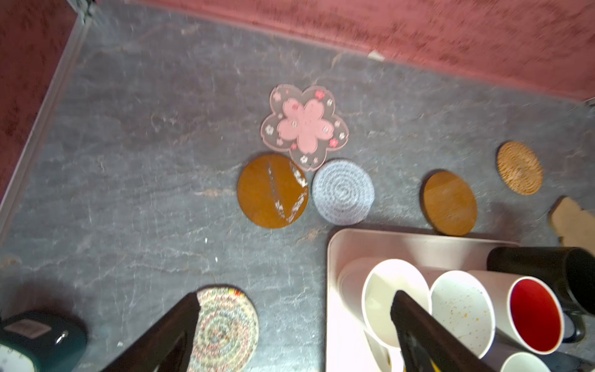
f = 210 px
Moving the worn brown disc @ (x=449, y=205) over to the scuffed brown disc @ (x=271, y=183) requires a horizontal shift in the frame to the left.
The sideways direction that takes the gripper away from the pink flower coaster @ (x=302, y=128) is left.
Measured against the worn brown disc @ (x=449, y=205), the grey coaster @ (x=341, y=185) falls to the left in the image.
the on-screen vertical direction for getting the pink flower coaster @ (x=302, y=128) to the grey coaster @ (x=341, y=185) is down
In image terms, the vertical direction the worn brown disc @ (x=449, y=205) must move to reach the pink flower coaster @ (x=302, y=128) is up.
